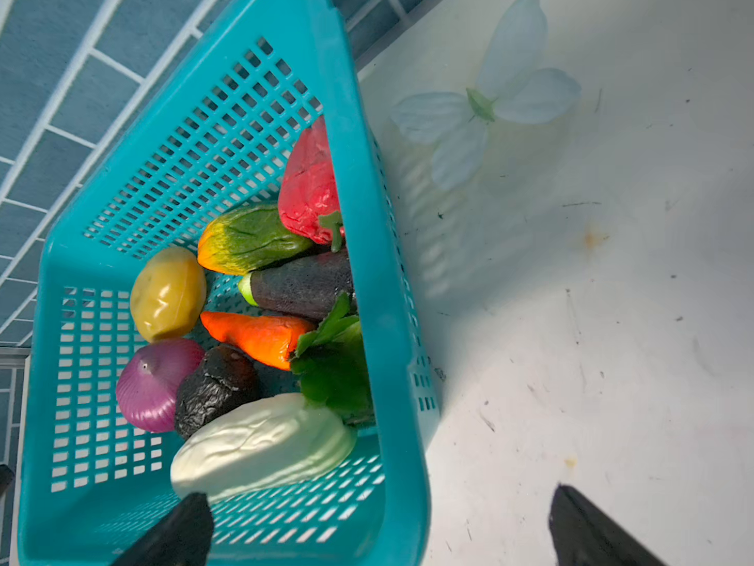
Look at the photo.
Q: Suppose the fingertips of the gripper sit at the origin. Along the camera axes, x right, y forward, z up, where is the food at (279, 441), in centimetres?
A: (-5.0, 9.3, -1.6)
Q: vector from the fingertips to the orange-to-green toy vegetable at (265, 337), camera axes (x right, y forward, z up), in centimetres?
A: (-7.1, 13.4, 3.2)
